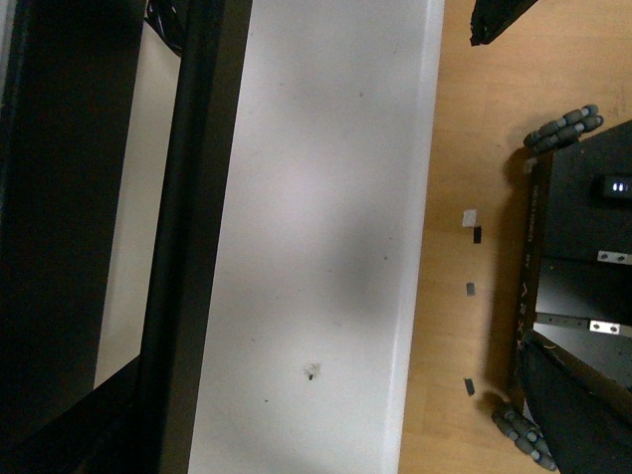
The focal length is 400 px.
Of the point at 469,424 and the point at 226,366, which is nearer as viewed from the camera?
the point at 226,366

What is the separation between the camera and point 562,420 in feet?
0.272

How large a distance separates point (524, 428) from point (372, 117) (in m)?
0.844

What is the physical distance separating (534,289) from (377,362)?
700mm

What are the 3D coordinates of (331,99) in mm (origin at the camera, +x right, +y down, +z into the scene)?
(9, -79, 227)

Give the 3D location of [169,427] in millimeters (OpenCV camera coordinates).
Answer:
(-28, 37, 76)

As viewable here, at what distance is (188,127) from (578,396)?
0.091 metres

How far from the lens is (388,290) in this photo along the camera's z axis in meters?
0.218

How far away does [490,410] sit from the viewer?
0.890m

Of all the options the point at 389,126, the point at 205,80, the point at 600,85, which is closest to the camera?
the point at 205,80

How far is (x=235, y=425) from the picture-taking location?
0.240 meters

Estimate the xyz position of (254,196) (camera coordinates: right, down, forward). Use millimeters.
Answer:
(-36, -24, 235)

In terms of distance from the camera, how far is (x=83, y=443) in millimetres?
62

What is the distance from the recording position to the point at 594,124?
79.8cm

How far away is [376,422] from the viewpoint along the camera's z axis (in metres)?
0.219

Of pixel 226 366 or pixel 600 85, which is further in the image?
pixel 600 85

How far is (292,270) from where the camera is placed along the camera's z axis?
231mm

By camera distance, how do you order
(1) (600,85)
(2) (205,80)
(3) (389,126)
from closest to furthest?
1. (2) (205,80)
2. (3) (389,126)
3. (1) (600,85)

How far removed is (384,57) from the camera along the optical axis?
0.222m

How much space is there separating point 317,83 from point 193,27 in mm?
171

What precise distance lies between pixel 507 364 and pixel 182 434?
956mm

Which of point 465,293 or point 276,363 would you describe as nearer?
point 276,363

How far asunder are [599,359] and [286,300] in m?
0.779
